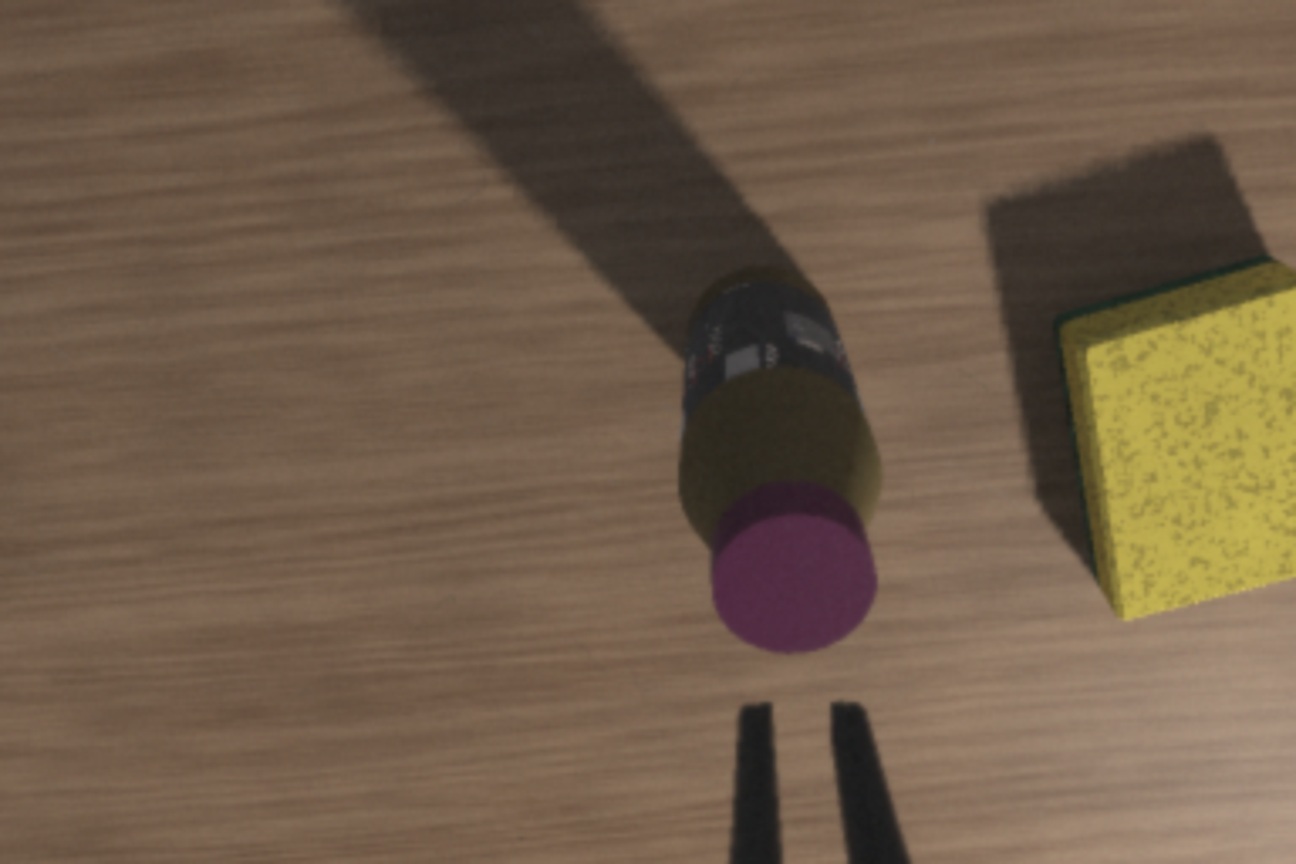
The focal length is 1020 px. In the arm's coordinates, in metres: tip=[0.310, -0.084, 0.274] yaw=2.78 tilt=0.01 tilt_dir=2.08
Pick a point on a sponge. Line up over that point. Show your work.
Sponge: at (1196, 433)
Spot straight below the gripper: (745, 253)
Gap right in the picture ≈ 0.128 m
Gap up in the picture ≈ -0.047 m
Picture right, in the arm's axes = (cos(yaw), sin(yaw)) = (cos(2.78), sin(2.78)) = (-0.935, 0.354)
Picture up, in the arm's axes = (-sin(yaw), cos(yaw)) = (-0.354, -0.935)
Move = gap right × picture right + gap up × picture up = 0.128 × (-0.935, 0.354) + (-0.047) × (-0.354, -0.935) = (-0.103, 0.089) m
New position = tip + move = (0.310, -0.084) + (-0.103, 0.089) = (0.207, 0.005) m
Distance to move = √((-0.103)² + 0.089²) = 0.136 m
Lined up to begin with (within 0.02 m)? 0.136 ≥ 0.02, so no
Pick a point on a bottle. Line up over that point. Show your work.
Bottle: at (777, 464)
Spot straight below the gripper: (745, 253)
Gap right in the picture ≈ 0.002 m
Gap up in the picture ≈ -0.011 m
Picture right, in the arm's axes = (cos(yaw), sin(yaw)) = (cos(2.78), sin(2.78)) = (-0.935, 0.354)
Picture up, in the arm's axes = (-sin(yaw), cos(yaw)) = (-0.354, -0.935)
Move = gap right × picture right + gap up × picture up = 0.002 × (-0.935, 0.354) + (-0.011) × (-0.354, -0.935) = (0.002, 0.011) m
New position = tip + move = (0.310, -0.084) + (0.002, 0.011) = (0.312, -0.073) m
Distance to move = √(0.002² + 0.011²) = 0.011 m
Lined up to begin with (within 0.02 m)? 0.011 < 0.02, so yes
